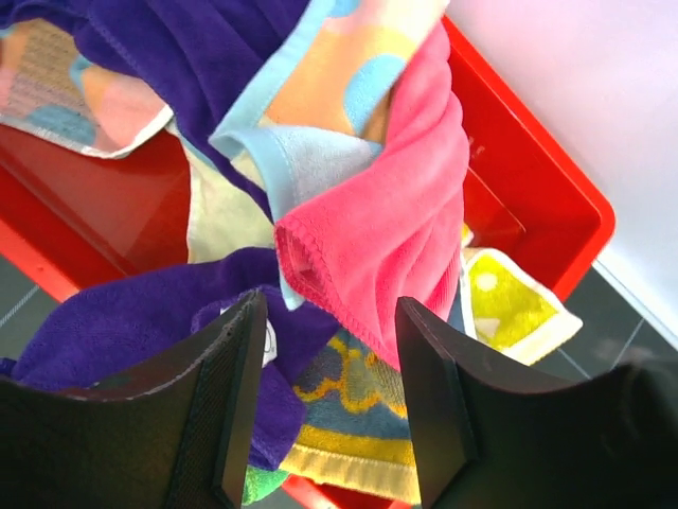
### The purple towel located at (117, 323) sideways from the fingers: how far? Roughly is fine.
Something like 11 cm left.

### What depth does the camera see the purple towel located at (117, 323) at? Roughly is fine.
The purple towel located at (117, 323) sits about 20 cm away.

